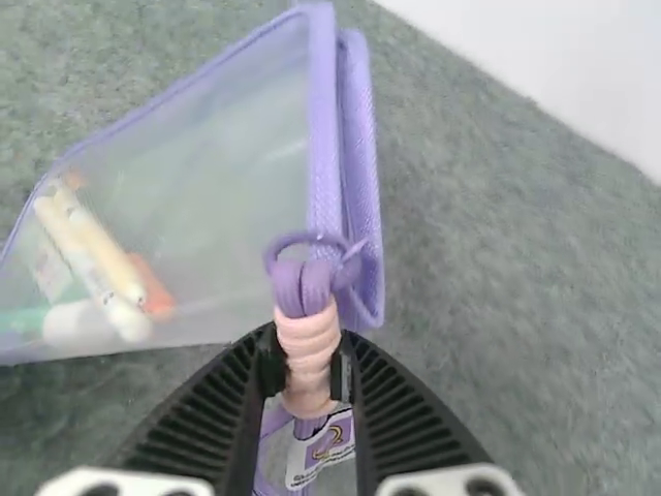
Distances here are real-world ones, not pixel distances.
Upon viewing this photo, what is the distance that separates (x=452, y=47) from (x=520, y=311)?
239 mm

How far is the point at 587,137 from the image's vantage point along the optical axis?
41.2cm

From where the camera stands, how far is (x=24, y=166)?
0.274 m

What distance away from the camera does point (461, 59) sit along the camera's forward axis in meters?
0.411

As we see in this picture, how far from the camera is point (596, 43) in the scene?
13.84 inches

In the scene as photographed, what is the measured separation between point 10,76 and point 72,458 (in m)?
0.236

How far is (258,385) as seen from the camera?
10.5cm

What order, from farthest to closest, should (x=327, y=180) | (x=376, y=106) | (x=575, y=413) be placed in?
(x=376, y=106), (x=575, y=413), (x=327, y=180)

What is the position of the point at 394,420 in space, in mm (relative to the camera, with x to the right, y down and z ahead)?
(10, 33, 91)

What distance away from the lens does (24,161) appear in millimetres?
276

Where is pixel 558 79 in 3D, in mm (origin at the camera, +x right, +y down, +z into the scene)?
(180, -140, 387)

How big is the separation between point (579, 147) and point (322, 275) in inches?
14.79

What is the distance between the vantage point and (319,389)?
0.120 meters

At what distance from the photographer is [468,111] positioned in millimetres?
388

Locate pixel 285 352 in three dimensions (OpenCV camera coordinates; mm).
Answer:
(-14, 26, 117)

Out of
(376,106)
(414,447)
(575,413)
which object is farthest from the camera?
(376,106)

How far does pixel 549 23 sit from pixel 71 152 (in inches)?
13.80

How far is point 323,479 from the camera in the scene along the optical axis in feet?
0.822

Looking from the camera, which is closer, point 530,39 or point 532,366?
point 532,366

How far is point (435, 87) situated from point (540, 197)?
0.409 feet

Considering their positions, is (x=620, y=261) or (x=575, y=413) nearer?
(x=575, y=413)

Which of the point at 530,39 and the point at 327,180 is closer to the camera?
the point at 327,180

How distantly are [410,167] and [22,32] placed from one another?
0.281 metres
